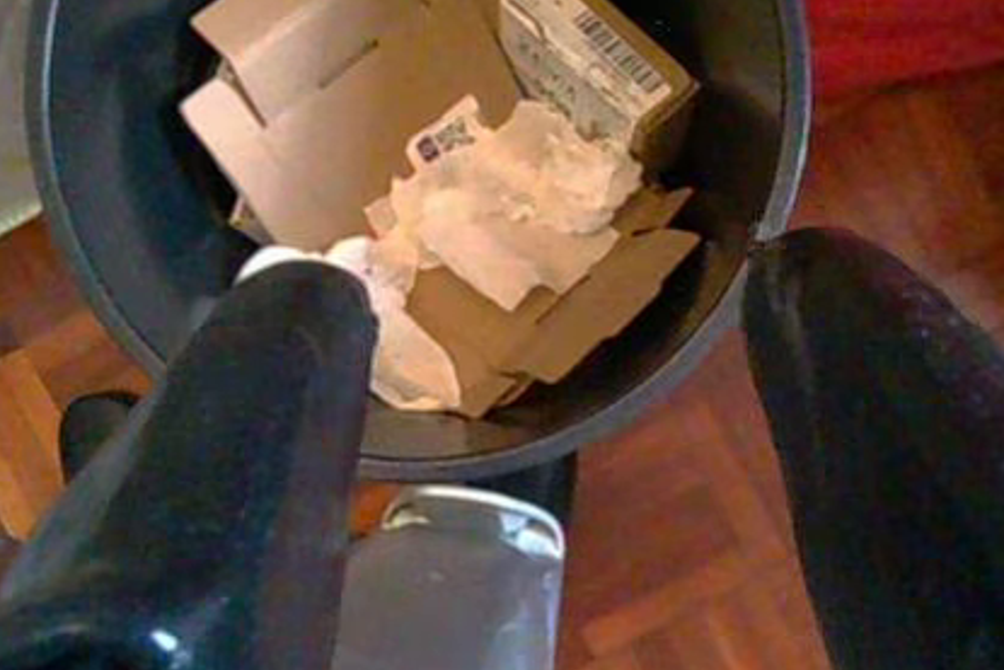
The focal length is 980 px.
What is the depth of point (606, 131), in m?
0.483
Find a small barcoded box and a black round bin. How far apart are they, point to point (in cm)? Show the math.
Small barcoded box: at (579, 37), depth ≈ 47.2 cm
Black round bin: at (73, 124), depth ≈ 39.1 cm
Gap in the image plane ≈ 21.4 cm
Depth gap = 47.2 − 39.1 = 8.1 cm
Total distance = √(gap in the image plane² + depth gap²) = √(21.4² + 8.1²) = 22.9 cm
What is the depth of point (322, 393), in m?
0.075
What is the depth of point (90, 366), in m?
0.659
